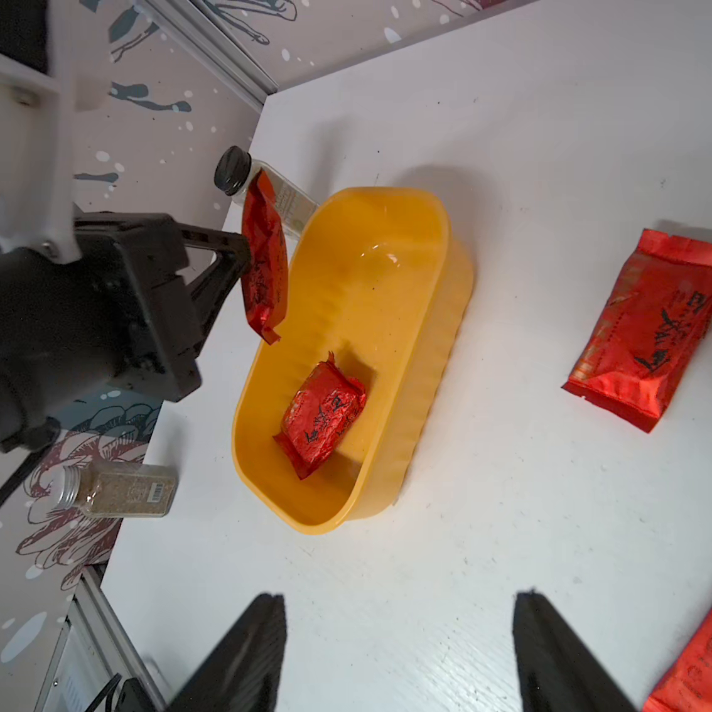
Aligning the claw with the red foil tea bag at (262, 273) in the tool frame takes 3.3 in to the left and 0.9 in up.
The distance separating the yellow storage box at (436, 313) from the fingertips is 8.6 in.
The forward offset of the red foil tea bag from the gripper's fingertips along the approach axis is 7.7 in.
